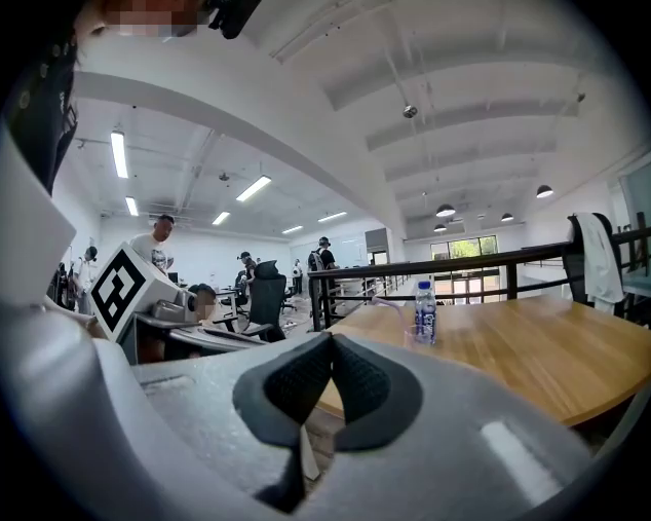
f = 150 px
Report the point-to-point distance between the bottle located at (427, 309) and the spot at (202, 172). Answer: 4.82 meters
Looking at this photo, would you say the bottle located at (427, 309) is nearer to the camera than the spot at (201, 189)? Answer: yes
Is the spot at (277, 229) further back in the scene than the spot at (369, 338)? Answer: yes
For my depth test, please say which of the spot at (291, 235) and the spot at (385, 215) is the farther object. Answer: the spot at (291, 235)
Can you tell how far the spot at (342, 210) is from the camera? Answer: 6.20 meters
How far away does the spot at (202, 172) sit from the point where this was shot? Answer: 2.97 meters
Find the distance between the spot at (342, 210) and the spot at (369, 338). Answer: 6.15 meters
